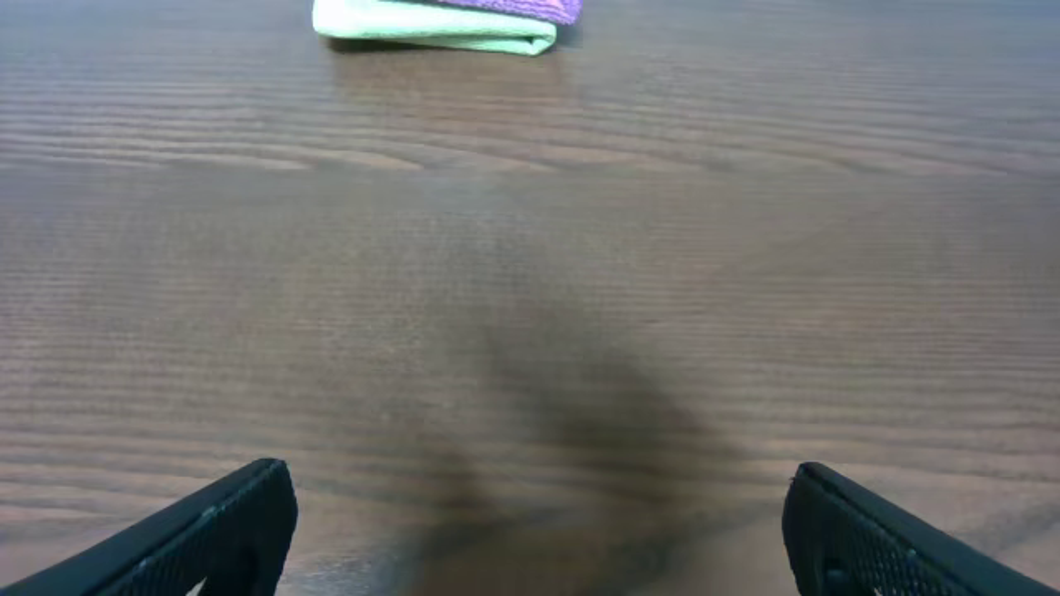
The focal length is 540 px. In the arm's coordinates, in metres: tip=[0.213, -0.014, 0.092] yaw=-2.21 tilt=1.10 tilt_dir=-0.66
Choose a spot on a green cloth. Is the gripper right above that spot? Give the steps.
Green cloth: pixel (424, 30)
Going straight down, the gripper lands at: (515, 585)
Offset right in the picture ≈ -0.069 m
Offset up in the picture ≈ 0.310 m
Picture right, in the arm's axes = (cos(yaw), sin(yaw)) = (cos(-2.21), sin(-2.21)) = (-0.597, -0.803)
Picture up, in the arm's axes = (-sin(yaw), cos(yaw)) = (0.803, -0.597)
Move = offset right × picture right + offset up × picture up = -0.069 × (-0.597, -0.803) + 0.310 × (0.803, -0.597) = (0.290, -0.130) m
Target = tip + move = (0.213, -0.014) + (0.290, -0.130) = (0.503, -0.144) m
Length of the move = √(0.290² + (-0.130)²) = 0.318 m
Lined up (within 0.02 m)? 0.318 ≥ 0.02, so no
